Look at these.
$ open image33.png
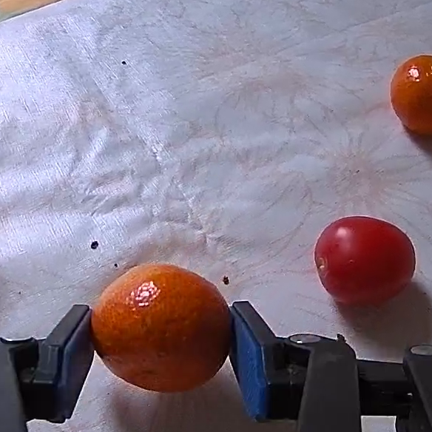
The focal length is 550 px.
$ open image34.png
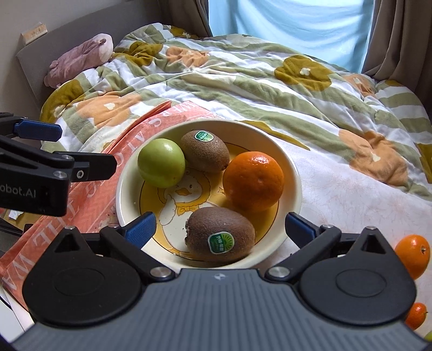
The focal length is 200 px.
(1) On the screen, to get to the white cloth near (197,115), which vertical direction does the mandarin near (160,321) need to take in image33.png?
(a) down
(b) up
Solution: b
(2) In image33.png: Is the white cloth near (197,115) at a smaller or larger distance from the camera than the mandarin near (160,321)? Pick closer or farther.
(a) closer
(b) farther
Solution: b
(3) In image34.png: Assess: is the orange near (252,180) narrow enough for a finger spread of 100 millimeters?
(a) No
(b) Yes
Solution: b
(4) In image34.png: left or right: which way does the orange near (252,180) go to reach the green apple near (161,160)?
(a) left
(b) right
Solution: a
